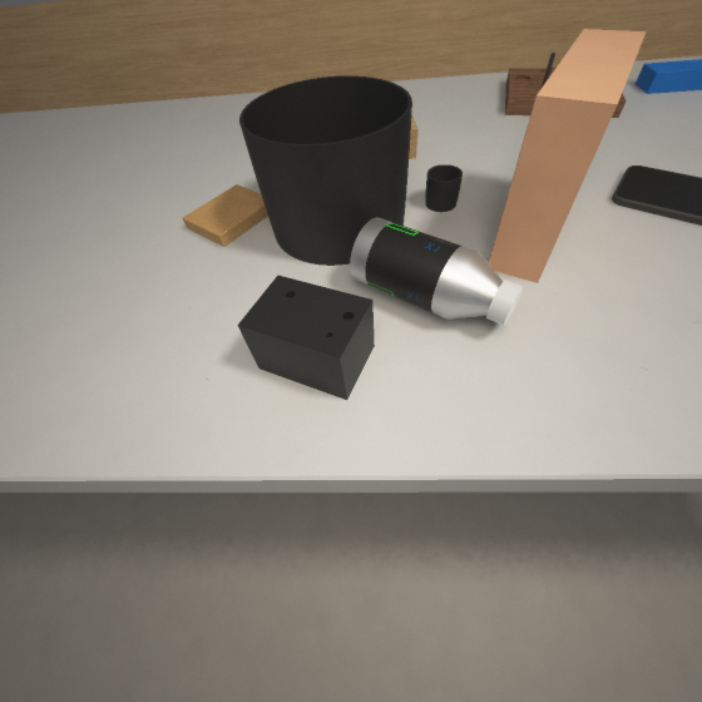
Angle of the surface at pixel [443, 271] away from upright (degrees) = 54
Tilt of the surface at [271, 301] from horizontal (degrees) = 0
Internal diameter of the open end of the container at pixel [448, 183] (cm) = 3.0
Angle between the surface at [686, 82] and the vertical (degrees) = 0
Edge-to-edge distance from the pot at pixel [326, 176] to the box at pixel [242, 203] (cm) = 0.9
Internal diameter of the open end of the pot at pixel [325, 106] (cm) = 13.5
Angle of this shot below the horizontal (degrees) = 53
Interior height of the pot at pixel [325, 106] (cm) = 10.5
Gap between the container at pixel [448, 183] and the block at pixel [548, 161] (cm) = 5.9
